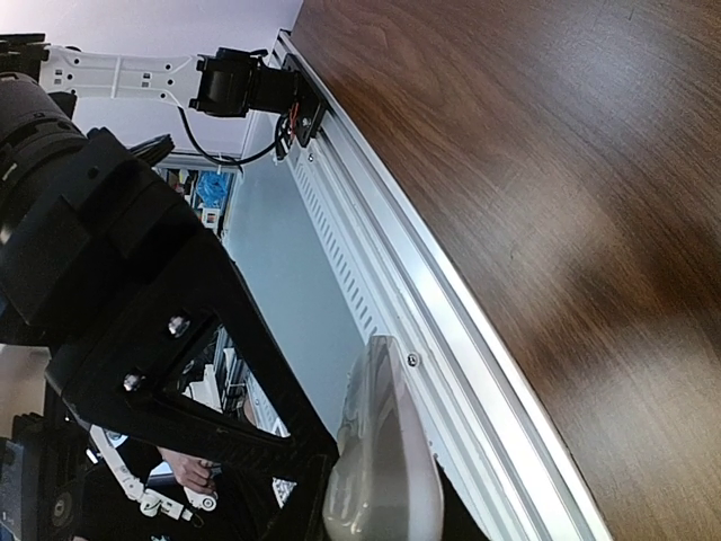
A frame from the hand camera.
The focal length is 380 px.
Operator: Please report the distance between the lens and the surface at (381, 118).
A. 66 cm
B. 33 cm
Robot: B.
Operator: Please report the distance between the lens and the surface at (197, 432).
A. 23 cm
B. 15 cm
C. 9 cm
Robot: C.
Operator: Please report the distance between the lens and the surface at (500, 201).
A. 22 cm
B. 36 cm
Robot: A.
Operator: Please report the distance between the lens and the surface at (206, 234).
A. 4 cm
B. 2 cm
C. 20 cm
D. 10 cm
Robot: D.
